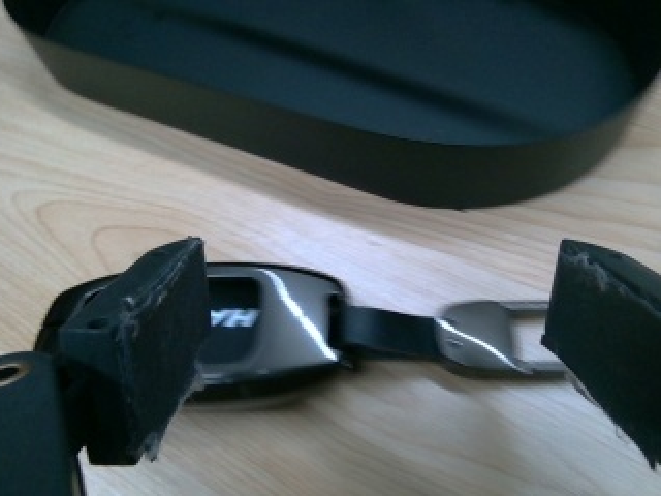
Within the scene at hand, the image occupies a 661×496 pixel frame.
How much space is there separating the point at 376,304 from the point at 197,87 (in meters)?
0.098

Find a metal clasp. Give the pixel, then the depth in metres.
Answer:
(480, 342), 0.122 metres

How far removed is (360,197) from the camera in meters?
0.162

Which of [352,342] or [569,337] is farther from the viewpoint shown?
[352,342]

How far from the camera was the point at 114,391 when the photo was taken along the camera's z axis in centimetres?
6.4

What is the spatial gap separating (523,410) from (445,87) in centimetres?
13.3

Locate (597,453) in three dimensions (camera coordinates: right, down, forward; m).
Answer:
(0.066, 0.051, 0.109)

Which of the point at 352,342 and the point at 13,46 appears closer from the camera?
the point at 352,342

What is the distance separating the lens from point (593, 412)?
11.5 cm

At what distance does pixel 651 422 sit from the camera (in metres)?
0.068

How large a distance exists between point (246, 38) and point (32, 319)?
0.156 m

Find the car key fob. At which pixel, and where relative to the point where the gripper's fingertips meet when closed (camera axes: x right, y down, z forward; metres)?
[255,335], offset (-0.031, 0.017, 0.008)

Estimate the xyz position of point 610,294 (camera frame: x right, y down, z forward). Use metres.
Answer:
(0.048, 0.008, 0.075)

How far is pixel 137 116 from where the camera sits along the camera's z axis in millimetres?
196

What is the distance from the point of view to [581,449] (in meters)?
0.110

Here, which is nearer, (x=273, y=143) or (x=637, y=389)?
(x=637, y=389)

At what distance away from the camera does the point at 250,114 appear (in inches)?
6.16

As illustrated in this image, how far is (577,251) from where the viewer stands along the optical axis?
84 mm

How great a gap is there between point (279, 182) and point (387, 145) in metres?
0.048
